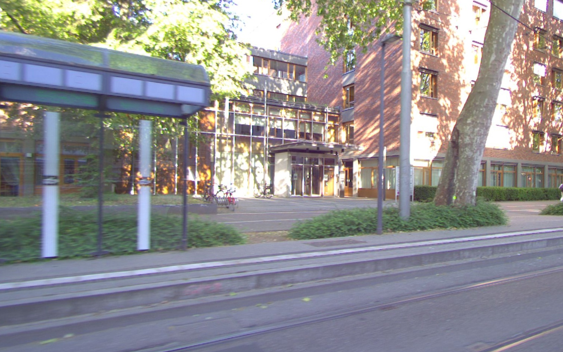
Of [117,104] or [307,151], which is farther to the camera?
[307,151]

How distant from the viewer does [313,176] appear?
3129 centimetres

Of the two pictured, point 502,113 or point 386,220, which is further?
point 502,113

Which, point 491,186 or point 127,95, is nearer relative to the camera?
point 127,95

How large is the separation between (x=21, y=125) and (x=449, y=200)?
20.9m

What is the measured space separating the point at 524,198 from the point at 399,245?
2623 centimetres

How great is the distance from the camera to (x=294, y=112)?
99.2ft

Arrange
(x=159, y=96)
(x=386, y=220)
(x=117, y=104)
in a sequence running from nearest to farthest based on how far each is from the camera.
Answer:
(x=159, y=96)
(x=117, y=104)
(x=386, y=220)

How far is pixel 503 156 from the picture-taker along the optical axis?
30617 mm

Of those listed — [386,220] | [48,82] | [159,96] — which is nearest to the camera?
[48,82]

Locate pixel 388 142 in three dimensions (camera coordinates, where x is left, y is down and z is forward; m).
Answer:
(-7.82, -2.34, 26.38)

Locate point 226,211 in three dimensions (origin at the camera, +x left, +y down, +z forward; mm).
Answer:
(2216, 1380, 15036)

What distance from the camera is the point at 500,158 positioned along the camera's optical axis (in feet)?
99.8

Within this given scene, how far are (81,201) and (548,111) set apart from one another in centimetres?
3951

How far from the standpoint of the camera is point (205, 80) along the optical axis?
548 cm

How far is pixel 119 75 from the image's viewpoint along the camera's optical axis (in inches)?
191

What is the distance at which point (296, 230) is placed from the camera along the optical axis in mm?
9631

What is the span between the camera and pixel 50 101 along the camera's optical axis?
566 centimetres

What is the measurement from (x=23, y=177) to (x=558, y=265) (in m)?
23.0

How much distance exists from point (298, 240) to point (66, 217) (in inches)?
173

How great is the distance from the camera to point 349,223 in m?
8.94

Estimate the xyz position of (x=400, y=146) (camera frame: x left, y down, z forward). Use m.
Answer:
(-3.18, -0.76, 9.67)

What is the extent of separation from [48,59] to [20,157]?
19.0 m
